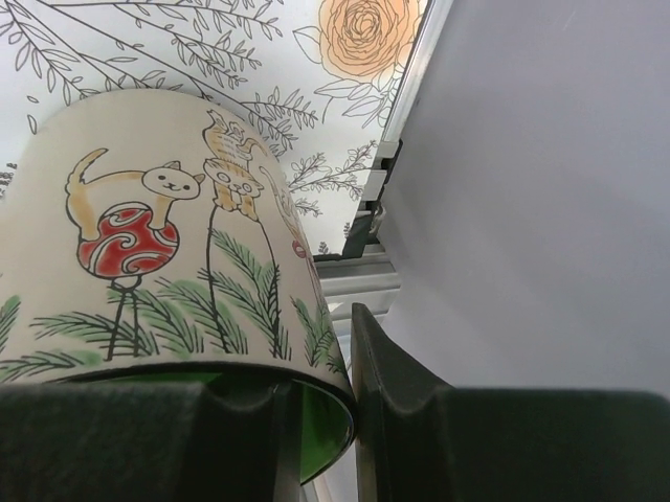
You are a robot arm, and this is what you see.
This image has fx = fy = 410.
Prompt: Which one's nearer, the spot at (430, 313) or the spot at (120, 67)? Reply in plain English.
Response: Pretty sure it's the spot at (120, 67).

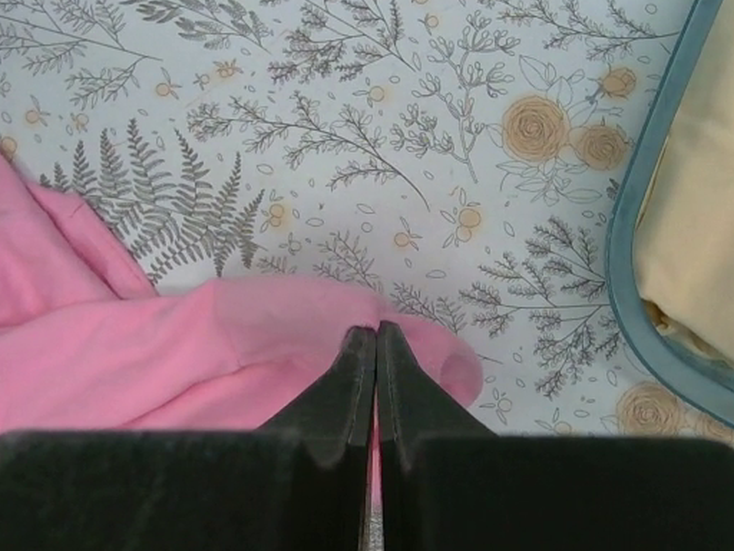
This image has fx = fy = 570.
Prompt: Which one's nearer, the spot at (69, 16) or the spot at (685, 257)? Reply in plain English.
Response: Pretty sure it's the spot at (685, 257).

